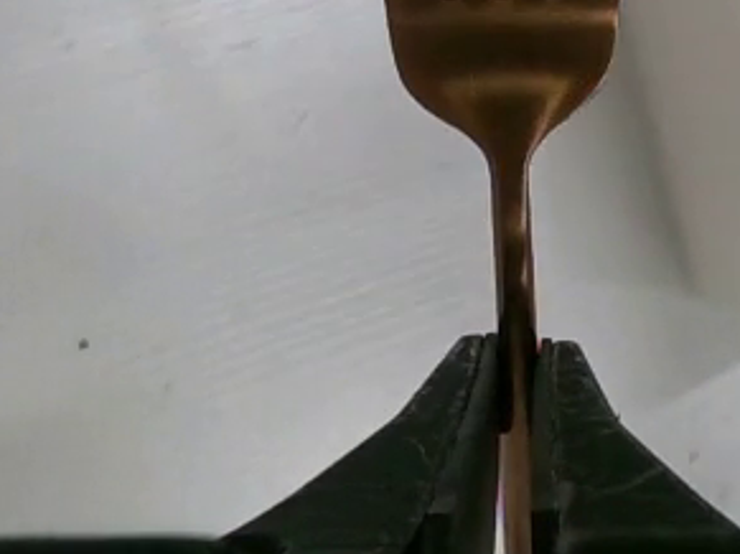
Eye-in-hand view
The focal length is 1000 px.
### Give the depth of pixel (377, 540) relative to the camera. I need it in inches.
3.1in.

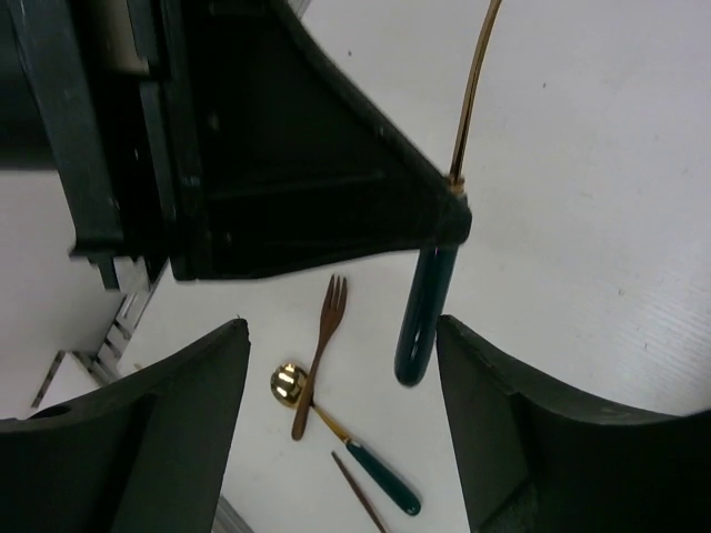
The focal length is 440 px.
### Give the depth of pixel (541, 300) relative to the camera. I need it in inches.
13.7in.

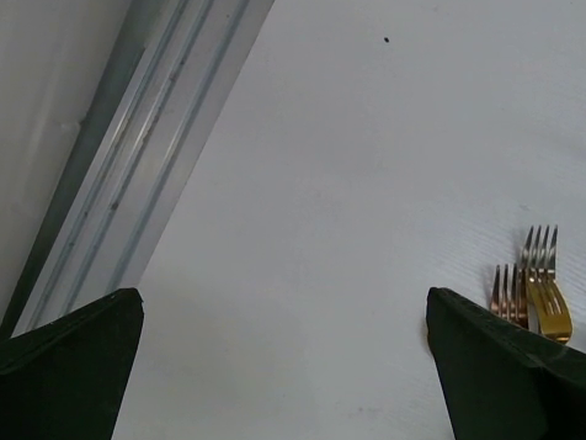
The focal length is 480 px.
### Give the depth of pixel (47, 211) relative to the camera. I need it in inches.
18.3in.

